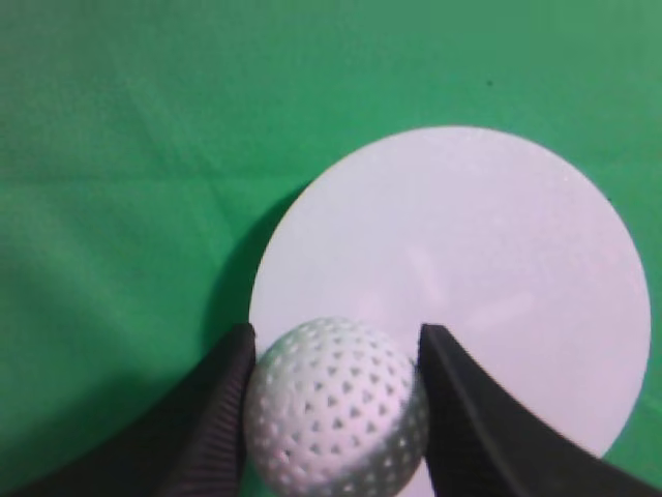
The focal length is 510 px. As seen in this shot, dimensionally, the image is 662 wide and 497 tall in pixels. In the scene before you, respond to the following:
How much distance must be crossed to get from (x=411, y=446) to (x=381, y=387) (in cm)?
1.2

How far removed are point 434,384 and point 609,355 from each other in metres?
0.088

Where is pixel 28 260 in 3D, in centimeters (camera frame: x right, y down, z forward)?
(-10.9, 1.0, 18.4)

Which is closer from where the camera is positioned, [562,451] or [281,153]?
[562,451]

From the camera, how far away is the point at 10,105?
184 mm

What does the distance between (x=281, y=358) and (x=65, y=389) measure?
12.1cm

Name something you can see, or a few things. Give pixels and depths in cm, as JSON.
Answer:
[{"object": "round white plate", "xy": [485, 259], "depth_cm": 15.6}, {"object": "ball", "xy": [337, 406], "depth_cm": 9.3}, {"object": "green table", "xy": [125, 156], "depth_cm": 17.8}]

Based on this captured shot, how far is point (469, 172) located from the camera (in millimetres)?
155

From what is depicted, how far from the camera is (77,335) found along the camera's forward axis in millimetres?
182

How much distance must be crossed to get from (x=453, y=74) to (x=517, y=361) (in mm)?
92

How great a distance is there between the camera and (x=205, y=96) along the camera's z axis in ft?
0.571

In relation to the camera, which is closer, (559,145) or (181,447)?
(181,447)

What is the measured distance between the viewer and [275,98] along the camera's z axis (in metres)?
0.171

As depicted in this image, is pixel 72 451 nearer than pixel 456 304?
No

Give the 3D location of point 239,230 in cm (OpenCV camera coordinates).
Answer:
(-3.1, 0.0, 17.3)

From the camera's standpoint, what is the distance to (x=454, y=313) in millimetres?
157

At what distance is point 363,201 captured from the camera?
15.6 centimetres

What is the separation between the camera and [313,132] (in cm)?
16.9
